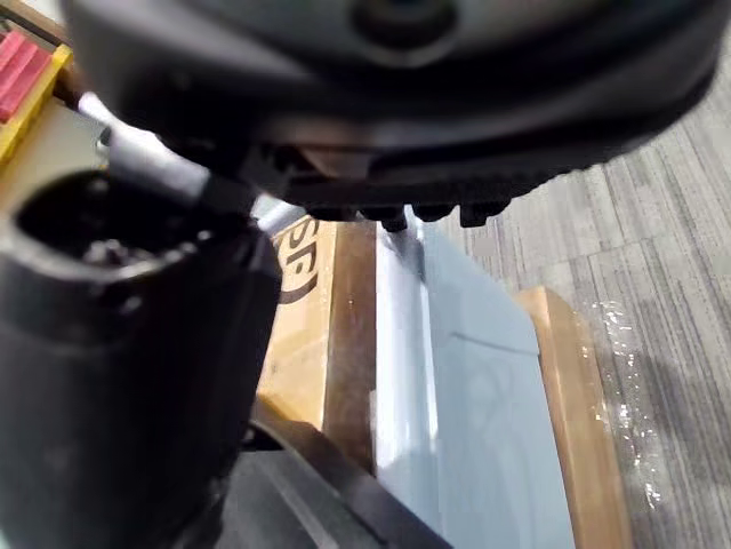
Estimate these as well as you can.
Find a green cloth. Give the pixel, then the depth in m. not in frame
Report the depth value at the housing at (307, 491). ~0.125 m
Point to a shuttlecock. no shuttlecock visible
How far away does pixel (668, 313) sit from the point where this was shot? ~0.579 m
